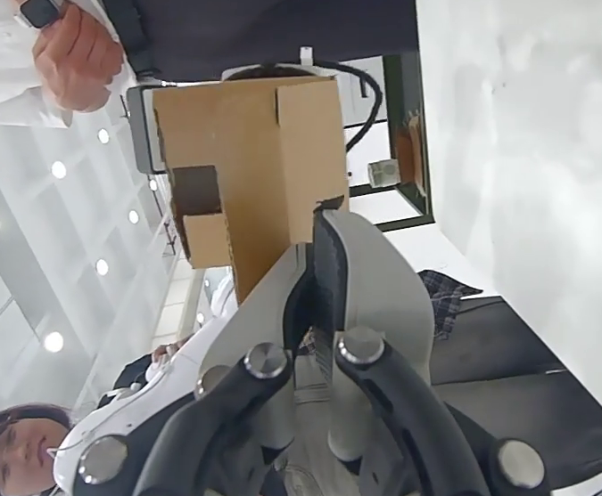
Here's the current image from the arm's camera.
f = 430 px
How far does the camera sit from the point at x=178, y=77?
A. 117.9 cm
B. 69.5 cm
B

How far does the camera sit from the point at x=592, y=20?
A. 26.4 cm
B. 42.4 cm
A

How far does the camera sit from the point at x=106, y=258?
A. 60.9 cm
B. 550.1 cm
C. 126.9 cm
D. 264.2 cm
B

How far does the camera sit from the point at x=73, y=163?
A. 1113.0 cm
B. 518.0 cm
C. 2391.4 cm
B

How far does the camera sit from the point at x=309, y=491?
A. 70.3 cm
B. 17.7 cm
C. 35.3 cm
A

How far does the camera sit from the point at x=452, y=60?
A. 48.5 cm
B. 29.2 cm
A

